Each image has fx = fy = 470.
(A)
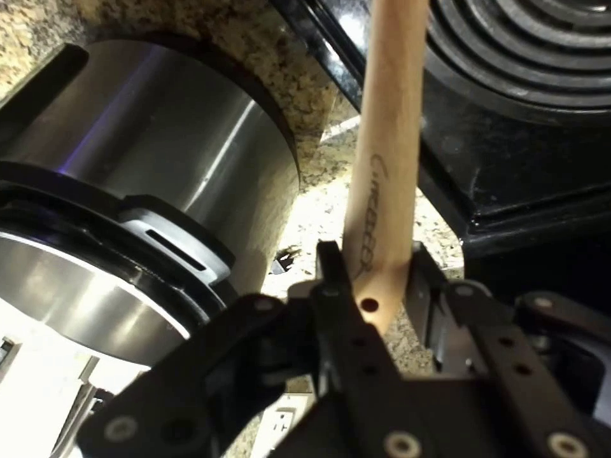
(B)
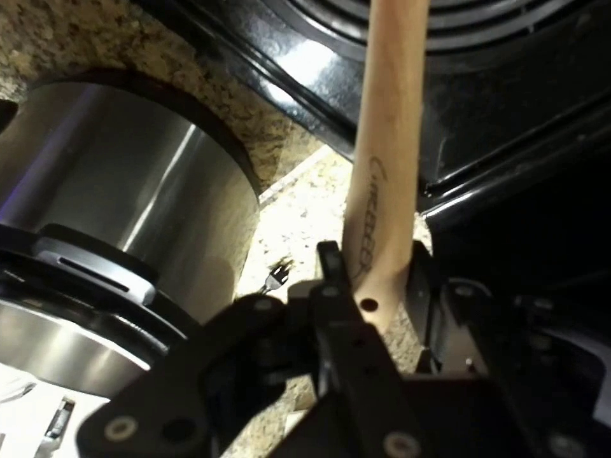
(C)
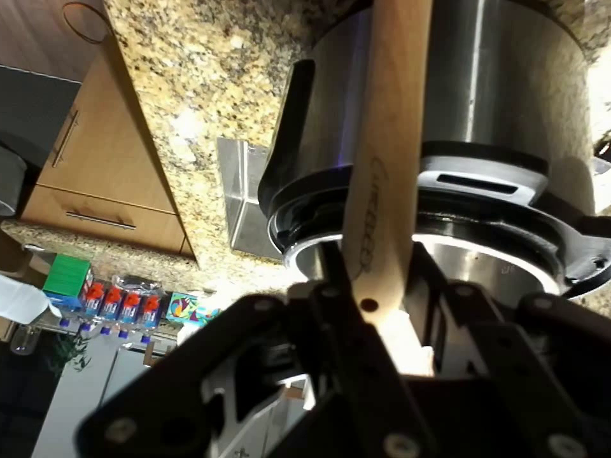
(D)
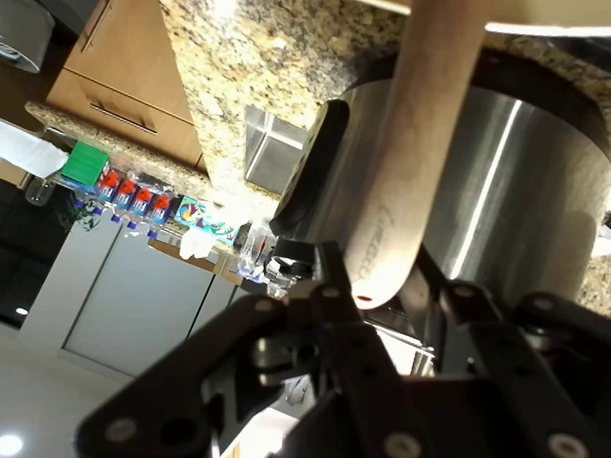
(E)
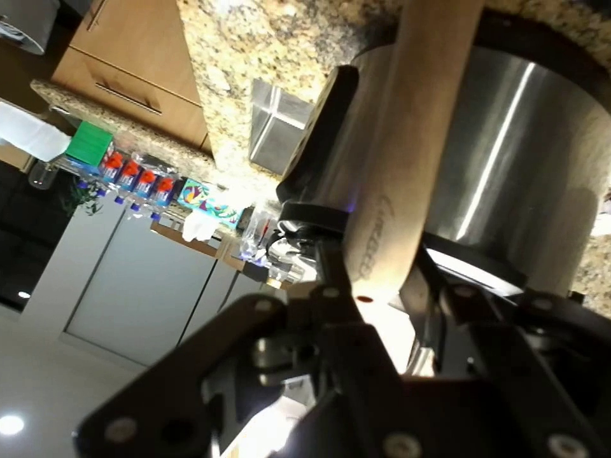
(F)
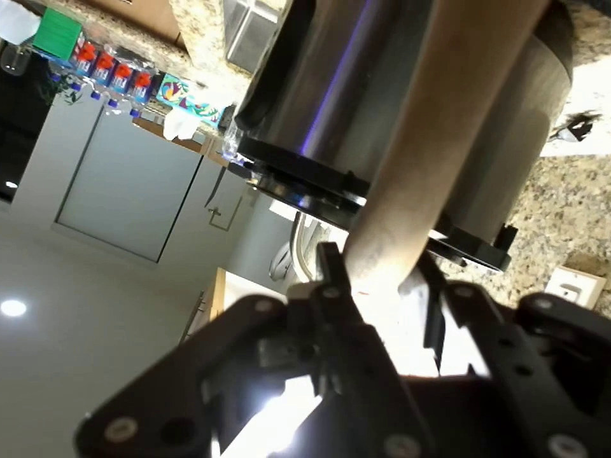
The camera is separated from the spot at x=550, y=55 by 0.324 metres.
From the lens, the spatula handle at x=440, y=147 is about 0.141 metres away.
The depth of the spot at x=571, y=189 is 0.604 metres.
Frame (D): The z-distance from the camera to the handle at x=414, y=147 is 0.151 metres.
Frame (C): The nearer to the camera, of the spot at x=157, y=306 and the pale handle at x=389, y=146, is the pale handle at x=389, y=146.
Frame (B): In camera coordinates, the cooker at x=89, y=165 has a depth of 0.308 metres.
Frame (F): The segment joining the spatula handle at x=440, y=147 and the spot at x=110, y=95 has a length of 1.743 metres.
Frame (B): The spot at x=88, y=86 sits 0.345 metres from the camera.
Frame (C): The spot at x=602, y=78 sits 0.415 metres from the camera.
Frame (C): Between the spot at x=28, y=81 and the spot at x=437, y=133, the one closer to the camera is the spot at x=437, y=133.
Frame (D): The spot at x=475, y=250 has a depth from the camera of 0.299 metres.
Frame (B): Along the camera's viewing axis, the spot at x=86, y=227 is 0.285 metres out.
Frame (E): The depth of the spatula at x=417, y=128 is 0.146 metres.
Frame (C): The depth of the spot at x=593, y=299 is 0.586 metres.
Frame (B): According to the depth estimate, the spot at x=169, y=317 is 0.295 metres from the camera.
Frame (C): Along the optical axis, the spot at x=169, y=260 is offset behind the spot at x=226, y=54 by 0.831 metres.
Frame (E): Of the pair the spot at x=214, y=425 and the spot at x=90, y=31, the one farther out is the spot at x=90, y=31.
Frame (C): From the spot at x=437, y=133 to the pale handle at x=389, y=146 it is 0.135 metres.
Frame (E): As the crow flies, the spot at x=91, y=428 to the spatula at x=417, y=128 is 0.117 metres.
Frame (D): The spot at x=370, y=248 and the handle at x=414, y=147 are 0.036 metres apart.
